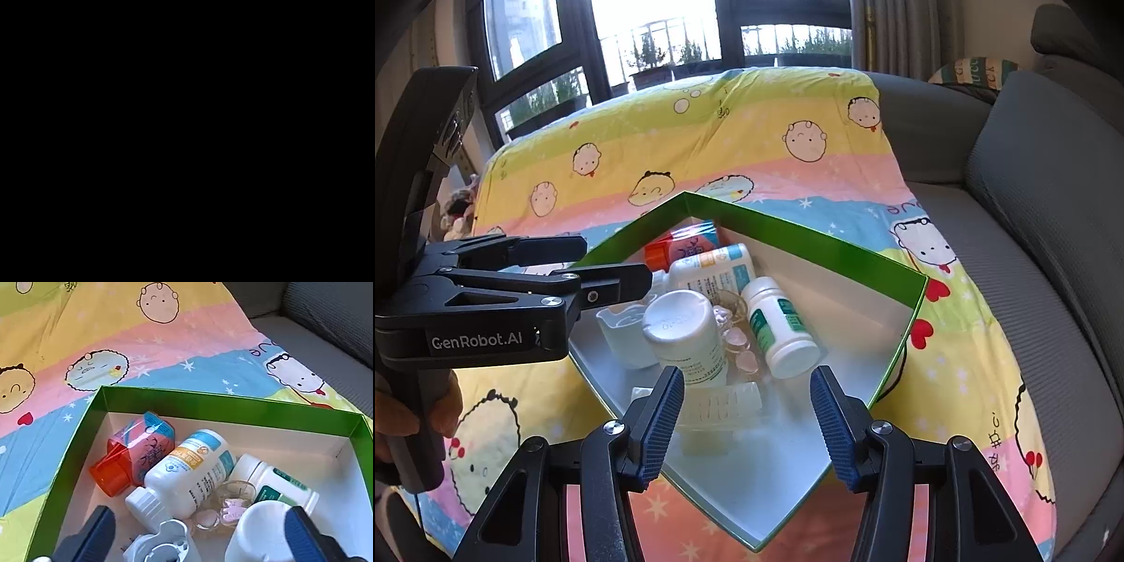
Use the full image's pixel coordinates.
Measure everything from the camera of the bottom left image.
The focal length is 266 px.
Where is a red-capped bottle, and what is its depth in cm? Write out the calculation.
Pixel: (133, 454)
Endpoints: (102, 489), (162, 419)
Apparent size = sqrt((162 - 102)**2 + (489 - 419)**2) = 92 px
Physical size ~ 8.3 cm
Distance = focal length * physical size / apparent size = 266 * 8.3 / 92 = 24.0 cm
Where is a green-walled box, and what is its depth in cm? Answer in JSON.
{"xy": [232, 408], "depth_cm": 25.1}
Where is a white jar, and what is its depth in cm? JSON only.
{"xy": [260, 549], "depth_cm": 13.7}
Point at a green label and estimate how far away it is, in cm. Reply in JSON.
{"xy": [278, 484], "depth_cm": 22.0}
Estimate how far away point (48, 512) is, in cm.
16.0
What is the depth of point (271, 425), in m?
0.262
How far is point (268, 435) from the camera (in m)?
0.272
